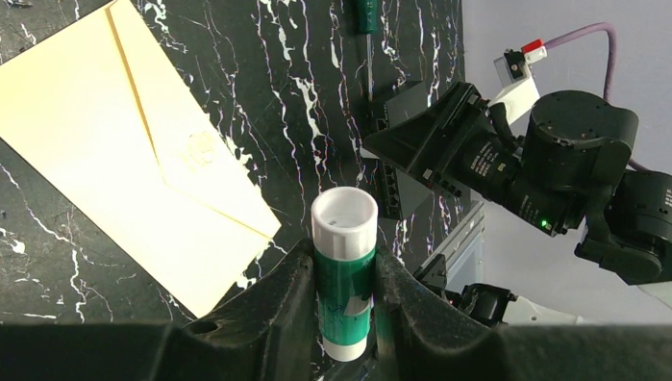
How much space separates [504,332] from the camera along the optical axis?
34 mm

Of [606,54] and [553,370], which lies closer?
[553,370]

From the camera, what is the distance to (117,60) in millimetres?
270

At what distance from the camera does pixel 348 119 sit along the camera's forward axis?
468 mm

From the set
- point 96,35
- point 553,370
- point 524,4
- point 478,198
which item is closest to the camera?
point 553,370

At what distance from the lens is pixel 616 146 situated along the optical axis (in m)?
0.275

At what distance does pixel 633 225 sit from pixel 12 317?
0.416m

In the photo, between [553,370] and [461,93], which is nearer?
[553,370]

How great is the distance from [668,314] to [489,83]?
516 mm

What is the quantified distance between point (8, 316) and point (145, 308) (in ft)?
0.268

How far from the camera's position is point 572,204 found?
0.329m

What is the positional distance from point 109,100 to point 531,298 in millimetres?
855

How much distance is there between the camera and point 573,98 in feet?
0.984

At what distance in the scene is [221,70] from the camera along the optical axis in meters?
0.334

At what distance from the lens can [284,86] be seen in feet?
1.269

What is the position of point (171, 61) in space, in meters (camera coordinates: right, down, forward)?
(-0.117, -0.092, 0.301)

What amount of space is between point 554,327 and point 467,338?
0.038 m

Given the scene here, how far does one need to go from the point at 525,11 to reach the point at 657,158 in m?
0.305

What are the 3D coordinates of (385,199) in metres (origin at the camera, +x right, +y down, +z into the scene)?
(0.066, 0.012, 0.544)

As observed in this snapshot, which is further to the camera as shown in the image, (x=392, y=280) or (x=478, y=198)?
(x=478, y=198)

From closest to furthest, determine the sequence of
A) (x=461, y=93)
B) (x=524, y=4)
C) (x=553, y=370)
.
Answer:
(x=553, y=370) < (x=461, y=93) < (x=524, y=4)

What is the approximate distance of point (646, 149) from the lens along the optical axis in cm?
61.9

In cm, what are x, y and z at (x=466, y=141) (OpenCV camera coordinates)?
(12.1, -4.5, 38.2)
